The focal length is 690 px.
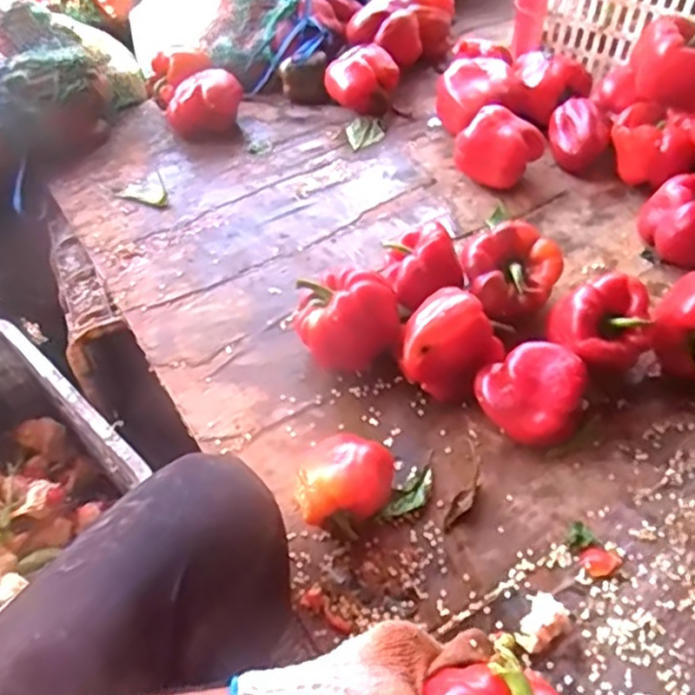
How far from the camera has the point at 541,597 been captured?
0.54 meters

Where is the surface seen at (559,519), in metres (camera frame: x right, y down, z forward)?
(0.179, 0.145, 0.585)

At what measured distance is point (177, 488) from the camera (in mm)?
482

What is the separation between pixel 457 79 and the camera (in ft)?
2.99

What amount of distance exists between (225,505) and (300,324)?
22.9cm

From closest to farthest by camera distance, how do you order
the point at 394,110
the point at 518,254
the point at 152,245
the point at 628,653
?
the point at 628,653 < the point at 518,254 < the point at 152,245 < the point at 394,110

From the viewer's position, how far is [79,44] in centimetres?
100.7

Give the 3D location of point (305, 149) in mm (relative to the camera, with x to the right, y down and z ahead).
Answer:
(-57, -268, 939)

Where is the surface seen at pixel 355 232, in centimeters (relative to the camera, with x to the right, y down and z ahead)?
(1.0, -13.7, 82.3)

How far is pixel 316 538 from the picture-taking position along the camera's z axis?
584 mm

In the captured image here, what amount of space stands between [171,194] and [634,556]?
25.80 inches

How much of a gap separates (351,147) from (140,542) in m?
0.65

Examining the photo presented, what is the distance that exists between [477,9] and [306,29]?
1.178ft

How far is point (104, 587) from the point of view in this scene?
1.432 ft

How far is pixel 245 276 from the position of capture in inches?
30.60

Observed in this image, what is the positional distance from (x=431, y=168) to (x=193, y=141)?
329mm

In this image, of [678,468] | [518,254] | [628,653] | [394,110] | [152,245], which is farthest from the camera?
[394,110]

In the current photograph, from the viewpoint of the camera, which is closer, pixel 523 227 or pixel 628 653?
pixel 628 653

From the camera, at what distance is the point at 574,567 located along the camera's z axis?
560 millimetres

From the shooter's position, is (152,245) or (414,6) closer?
(152,245)

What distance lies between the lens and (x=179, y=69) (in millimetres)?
998

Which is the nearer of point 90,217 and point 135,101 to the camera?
point 90,217

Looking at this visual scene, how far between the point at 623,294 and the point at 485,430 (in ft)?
0.58
